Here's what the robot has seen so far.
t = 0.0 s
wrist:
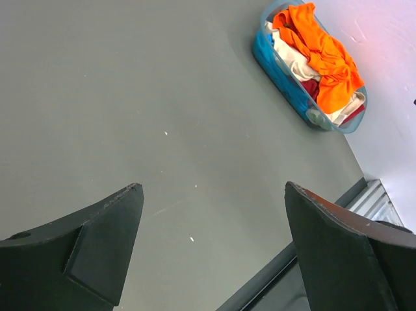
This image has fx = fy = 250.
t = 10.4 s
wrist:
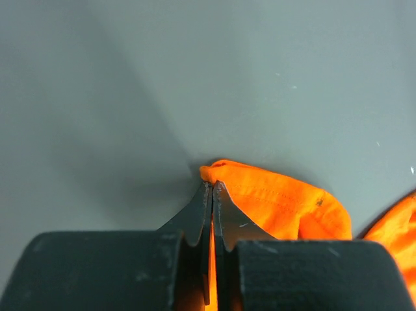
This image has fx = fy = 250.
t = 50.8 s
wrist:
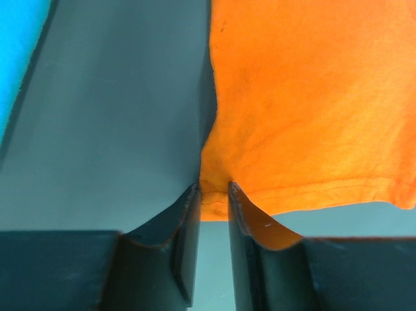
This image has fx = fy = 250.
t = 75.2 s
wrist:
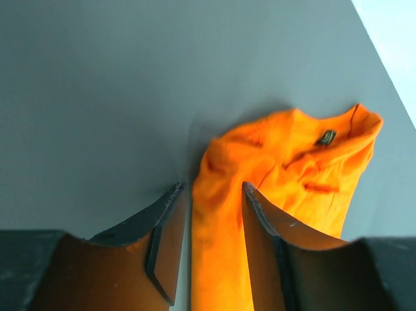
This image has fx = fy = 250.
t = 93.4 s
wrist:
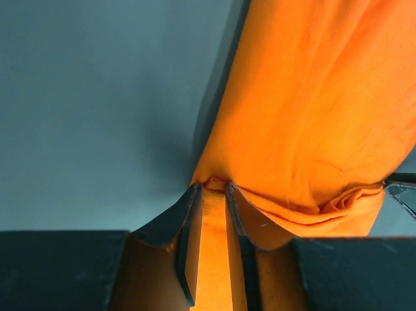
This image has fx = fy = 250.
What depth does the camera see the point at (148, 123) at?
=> 0.121 meters
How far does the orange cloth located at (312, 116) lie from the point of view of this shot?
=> 0.147 meters
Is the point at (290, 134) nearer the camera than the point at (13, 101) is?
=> no
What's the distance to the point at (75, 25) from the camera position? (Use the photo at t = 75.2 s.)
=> 0.104 meters
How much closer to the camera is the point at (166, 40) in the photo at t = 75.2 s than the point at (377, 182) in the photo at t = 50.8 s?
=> 0.050 meters
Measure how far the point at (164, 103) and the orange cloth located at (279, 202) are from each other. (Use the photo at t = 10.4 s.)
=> 0.097 meters
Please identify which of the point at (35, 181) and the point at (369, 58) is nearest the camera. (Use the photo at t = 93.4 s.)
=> the point at (35, 181)
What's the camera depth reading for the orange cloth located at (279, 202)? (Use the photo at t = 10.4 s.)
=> 0.166 meters
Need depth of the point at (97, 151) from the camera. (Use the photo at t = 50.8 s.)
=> 0.129 meters
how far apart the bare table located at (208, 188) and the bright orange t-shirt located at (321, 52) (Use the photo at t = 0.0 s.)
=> 0.425 meters
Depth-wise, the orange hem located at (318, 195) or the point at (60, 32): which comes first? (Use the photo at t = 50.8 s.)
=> the point at (60, 32)
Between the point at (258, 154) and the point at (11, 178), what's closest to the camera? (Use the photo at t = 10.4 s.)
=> the point at (11, 178)
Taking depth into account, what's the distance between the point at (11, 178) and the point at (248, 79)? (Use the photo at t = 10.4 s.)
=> 0.128 meters
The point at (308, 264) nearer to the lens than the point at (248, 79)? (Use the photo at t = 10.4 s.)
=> yes
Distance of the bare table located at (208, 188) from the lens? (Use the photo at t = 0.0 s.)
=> 0.462 meters
